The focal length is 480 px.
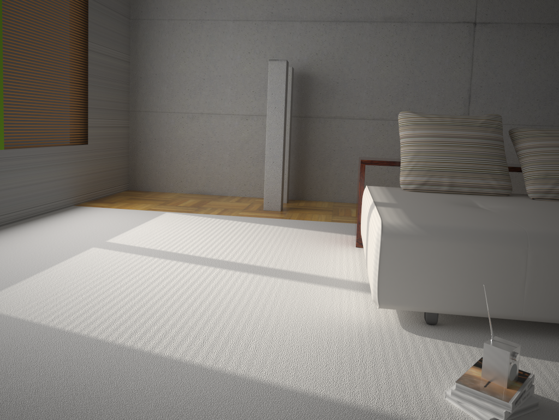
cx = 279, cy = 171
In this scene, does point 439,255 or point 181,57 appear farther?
point 181,57

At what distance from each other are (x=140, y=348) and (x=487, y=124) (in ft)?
9.60

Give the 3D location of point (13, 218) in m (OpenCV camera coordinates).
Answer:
(-2.40, 0.42, 4.35)

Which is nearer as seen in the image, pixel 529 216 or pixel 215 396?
pixel 215 396

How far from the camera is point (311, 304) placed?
2.63 m

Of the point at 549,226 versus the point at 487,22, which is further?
the point at 487,22

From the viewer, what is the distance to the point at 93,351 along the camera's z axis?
1.99m

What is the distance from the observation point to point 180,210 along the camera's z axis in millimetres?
5306

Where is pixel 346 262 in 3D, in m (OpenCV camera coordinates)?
(0.48, 0.66, 3.47)

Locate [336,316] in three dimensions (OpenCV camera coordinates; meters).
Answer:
(0.29, 0.74, 2.47)

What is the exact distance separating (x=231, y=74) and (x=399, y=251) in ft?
14.9

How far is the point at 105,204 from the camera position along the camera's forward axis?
5468 millimetres

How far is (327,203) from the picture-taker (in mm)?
6218

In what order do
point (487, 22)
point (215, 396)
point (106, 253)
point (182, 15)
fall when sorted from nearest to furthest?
point (215, 396) < point (106, 253) < point (487, 22) < point (182, 15)

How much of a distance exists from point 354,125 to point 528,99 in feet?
6.98

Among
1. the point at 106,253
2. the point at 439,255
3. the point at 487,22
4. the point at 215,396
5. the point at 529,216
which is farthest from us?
the point at 487,22

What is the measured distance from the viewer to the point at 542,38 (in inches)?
230

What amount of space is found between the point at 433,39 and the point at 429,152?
298 cm

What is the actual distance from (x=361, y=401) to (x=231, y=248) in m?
2.15

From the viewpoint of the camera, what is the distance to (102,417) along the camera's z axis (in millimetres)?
1558

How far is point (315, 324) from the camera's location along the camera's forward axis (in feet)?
7.76

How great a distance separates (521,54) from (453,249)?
455cm

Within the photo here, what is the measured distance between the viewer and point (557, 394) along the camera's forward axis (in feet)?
5.91
